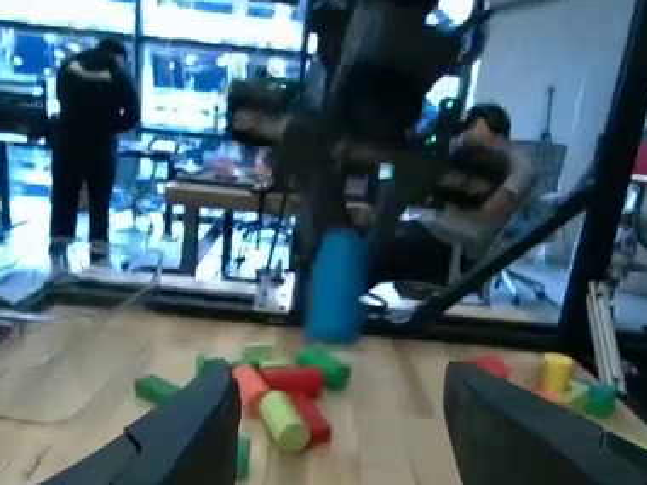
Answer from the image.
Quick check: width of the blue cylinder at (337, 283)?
roughly 3.1 cm
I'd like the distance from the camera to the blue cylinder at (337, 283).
roughly 30.9 cm
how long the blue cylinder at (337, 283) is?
roughly 6.7 cm
